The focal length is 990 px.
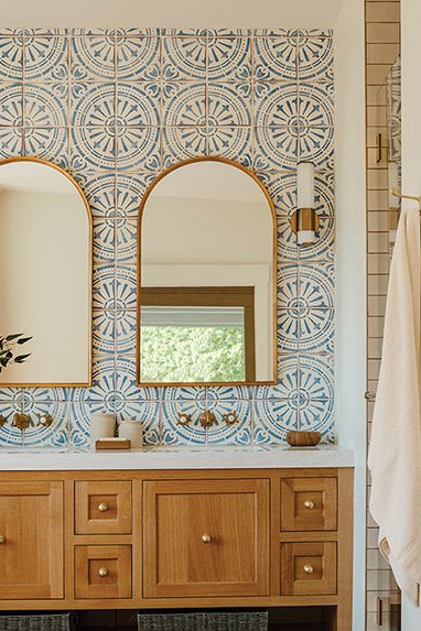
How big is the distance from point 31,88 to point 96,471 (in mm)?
1765

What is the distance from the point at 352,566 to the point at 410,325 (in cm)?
154

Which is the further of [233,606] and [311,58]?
[311,58]

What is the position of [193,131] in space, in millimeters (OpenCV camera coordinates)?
(-77, -811, 4415)

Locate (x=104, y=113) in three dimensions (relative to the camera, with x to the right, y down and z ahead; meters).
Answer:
(-0.47, -0.89, 4.41)

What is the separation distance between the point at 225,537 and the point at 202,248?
129 centimetres

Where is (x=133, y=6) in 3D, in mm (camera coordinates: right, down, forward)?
(-321, -1288, 4186)

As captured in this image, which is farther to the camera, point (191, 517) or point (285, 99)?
point (285, 99)

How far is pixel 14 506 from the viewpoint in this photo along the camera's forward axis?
373 centimetres

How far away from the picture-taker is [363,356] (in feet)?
12.0

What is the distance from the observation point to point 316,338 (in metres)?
4.36

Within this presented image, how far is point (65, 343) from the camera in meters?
4.30

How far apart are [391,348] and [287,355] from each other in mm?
1731

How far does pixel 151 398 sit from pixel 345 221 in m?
1.12

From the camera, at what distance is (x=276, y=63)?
14.6 feet

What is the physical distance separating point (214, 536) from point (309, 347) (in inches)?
39.8

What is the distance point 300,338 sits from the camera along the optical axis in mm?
4359

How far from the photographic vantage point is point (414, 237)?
8.73ft

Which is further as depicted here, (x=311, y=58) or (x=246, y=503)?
(x=311, y=58)

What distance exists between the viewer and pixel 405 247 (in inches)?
104

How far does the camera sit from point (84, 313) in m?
4.31
